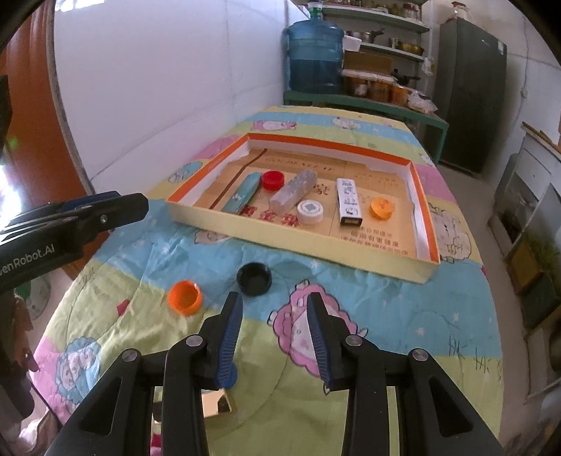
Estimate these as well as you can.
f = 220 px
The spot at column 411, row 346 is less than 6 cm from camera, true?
No
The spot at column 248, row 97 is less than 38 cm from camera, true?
No
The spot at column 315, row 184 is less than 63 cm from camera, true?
Yes
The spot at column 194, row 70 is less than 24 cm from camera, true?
No
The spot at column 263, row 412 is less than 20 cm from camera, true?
Yes
